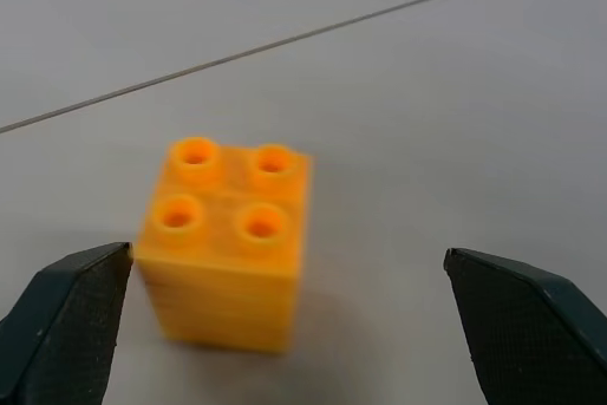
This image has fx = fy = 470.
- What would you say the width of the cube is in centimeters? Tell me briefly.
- Width-wise, the cube comes in at 3.3 cm.
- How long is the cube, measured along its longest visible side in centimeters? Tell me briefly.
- The overall length of the cube works out to 4.7 cm.
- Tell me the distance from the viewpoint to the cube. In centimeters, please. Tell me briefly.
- The cube has a depth from the camera of 9.3 cm.
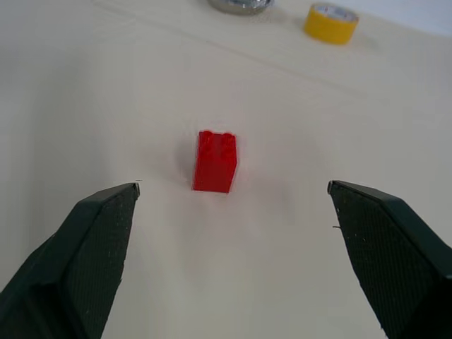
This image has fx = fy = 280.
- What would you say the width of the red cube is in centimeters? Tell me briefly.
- Width-wise, the red cube comes in at 2.9 cm.
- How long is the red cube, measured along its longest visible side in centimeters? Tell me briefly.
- The overall length of the red cube works out to 4.6 cm.
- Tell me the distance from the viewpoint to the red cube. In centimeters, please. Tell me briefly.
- The red cube has a depth from the camera of 19.9 cm.
